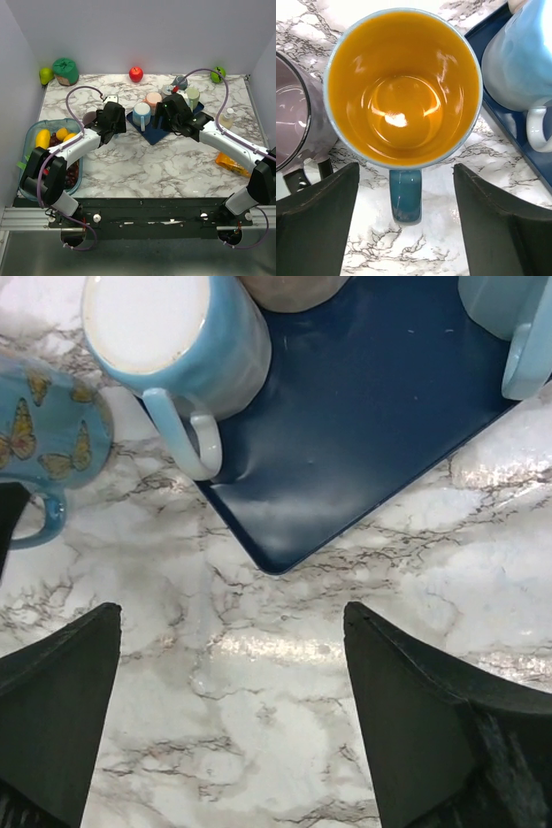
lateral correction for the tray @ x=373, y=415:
Right
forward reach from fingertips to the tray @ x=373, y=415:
16.5 cm
